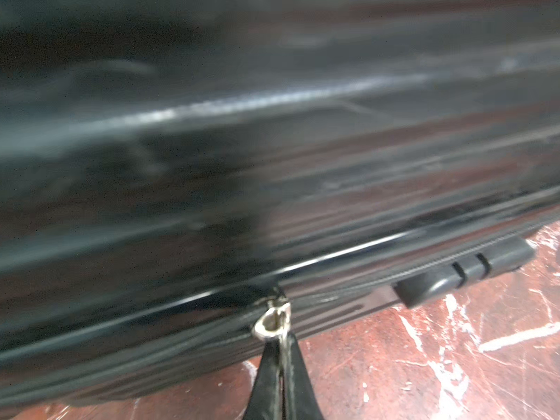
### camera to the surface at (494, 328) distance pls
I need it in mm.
181 millimetres.

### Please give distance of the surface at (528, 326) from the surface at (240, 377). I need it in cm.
22.4 centimetres.

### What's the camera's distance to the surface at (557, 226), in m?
0.237 metres.

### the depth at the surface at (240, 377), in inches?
6.6 inches.

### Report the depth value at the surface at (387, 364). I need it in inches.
6.6 inches.

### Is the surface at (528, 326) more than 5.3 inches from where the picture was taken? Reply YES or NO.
YES.

